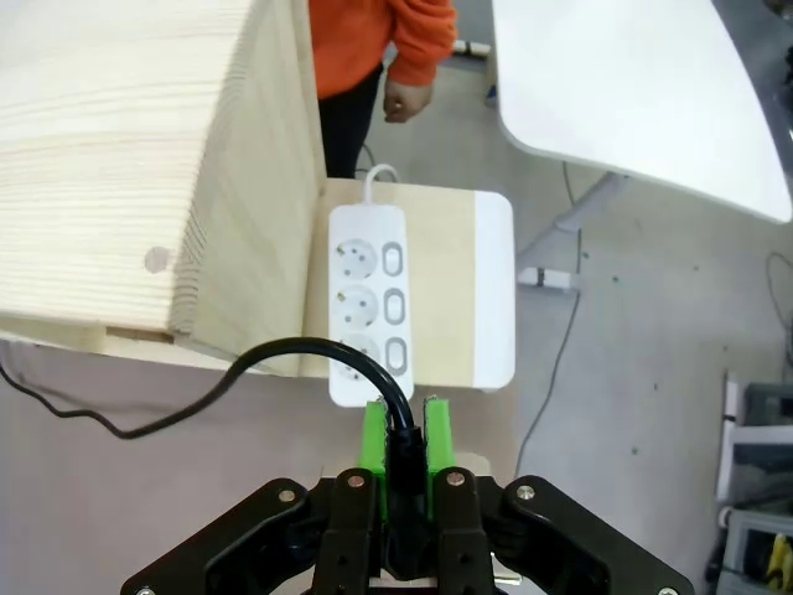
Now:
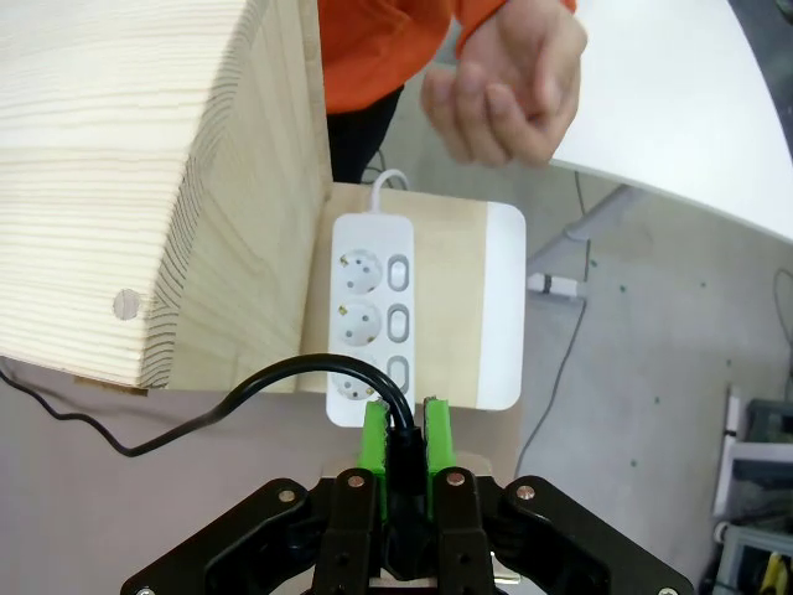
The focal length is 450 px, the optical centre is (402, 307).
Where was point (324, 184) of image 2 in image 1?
[318, 179]
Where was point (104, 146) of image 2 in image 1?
[132, 131]
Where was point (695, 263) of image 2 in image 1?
[687, 251]
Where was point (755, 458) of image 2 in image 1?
[755, 441]
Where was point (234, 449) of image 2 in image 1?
[240, 438]
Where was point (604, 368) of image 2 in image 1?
[600, 358]
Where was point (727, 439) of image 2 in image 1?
[727, 424]
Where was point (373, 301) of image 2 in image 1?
[370, 287]
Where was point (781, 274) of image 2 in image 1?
[774, 258]
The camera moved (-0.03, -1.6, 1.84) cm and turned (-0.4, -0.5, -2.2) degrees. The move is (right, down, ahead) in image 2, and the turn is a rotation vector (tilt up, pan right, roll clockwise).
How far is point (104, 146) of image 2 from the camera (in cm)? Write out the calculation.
In image 1: (132, 131)
Lens distortion: too large to triangulate
Estimated depth ~ 10.2 cm
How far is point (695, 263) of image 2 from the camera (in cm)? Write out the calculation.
In image 1: (687, 251)
Lens distortion: too large to triangulate
Estimated depth ~ 152.4 cm
